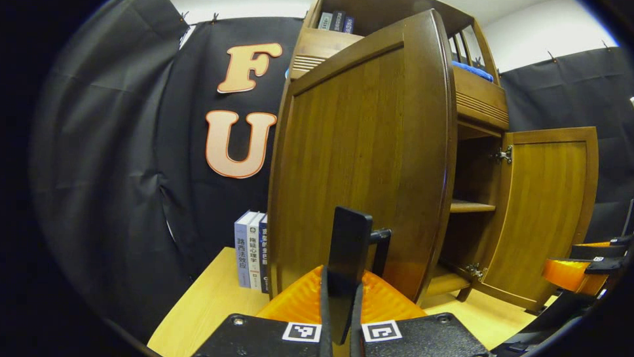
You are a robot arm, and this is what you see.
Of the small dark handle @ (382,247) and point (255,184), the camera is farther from point (255,184).
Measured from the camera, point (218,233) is 90 cm away.
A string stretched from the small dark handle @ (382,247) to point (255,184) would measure 79 cm.
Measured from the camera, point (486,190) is 44 cm away.
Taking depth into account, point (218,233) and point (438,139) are 102 cm apart.
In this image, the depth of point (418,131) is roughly 12 cm.
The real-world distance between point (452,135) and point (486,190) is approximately 53 cm.
